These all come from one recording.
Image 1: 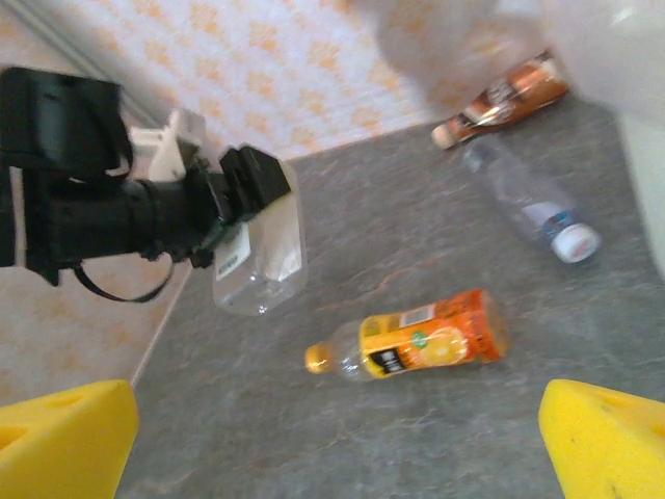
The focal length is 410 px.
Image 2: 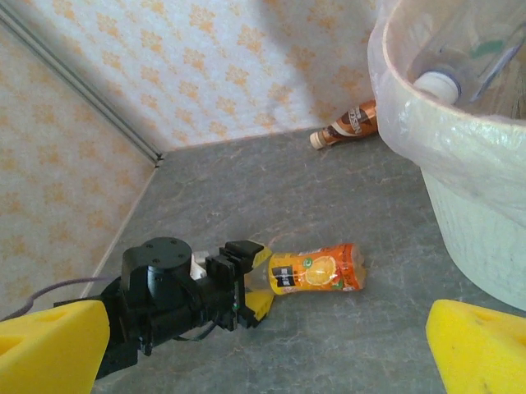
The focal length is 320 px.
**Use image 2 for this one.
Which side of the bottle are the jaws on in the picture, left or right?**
Left

